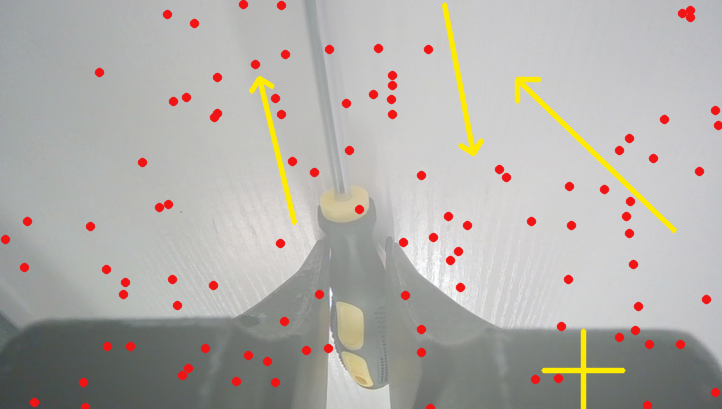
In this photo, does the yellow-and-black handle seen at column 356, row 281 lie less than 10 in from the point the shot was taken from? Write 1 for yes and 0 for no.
1
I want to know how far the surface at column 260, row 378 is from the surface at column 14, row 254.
6.9 in.
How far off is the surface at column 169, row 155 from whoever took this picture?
4.8 in.
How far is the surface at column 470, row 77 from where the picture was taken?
4.4 in.
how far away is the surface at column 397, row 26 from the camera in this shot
4.0 in.
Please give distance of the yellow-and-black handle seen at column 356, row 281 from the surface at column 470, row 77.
3.0 in.
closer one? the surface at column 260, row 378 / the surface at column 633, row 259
The surface at column 260, row 378.
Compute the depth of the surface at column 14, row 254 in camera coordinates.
5.8 in.
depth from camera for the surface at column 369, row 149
4.9 in.
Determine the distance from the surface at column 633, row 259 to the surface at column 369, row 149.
5.3 in.
